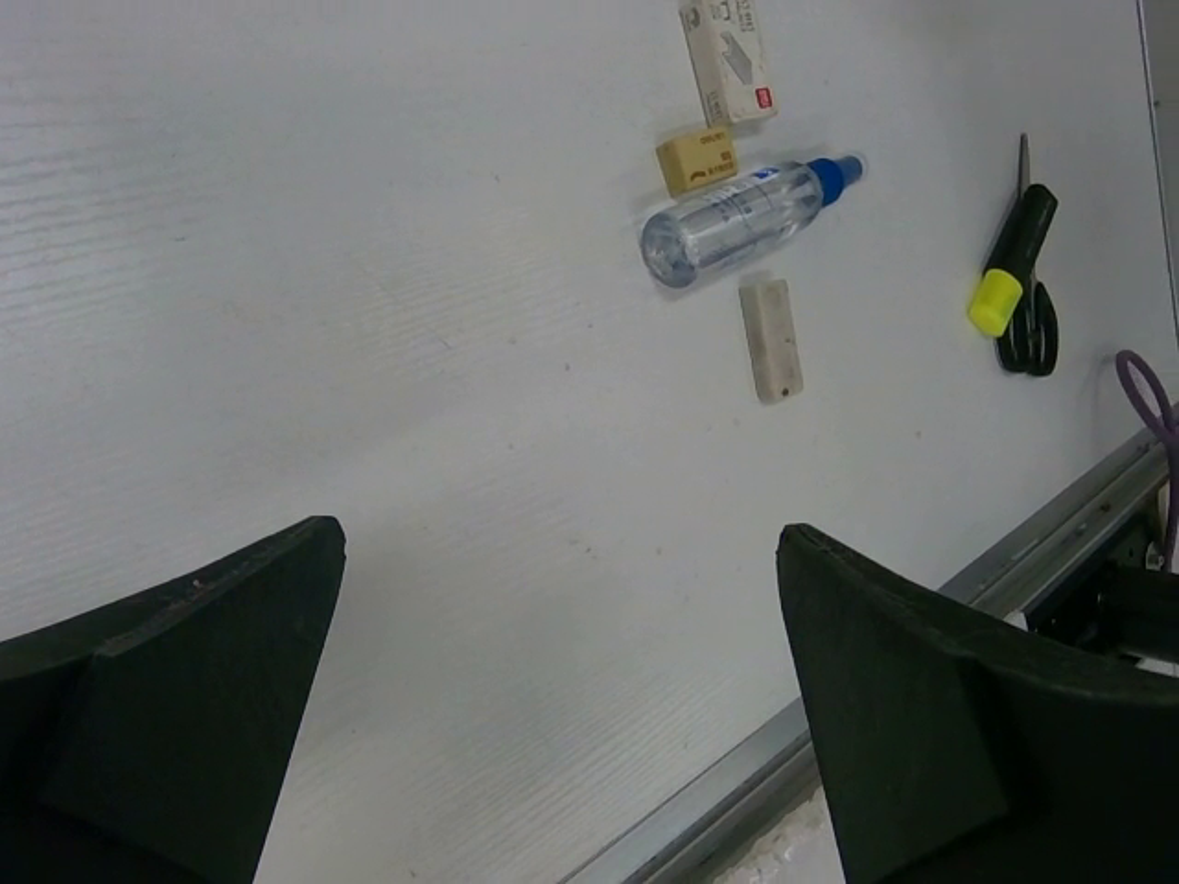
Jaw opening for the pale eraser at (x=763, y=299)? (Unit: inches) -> about 0.9 inches
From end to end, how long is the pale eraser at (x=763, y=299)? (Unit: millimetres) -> about 53 millimetres
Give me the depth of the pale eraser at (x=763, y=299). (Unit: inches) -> about 12.8 inches
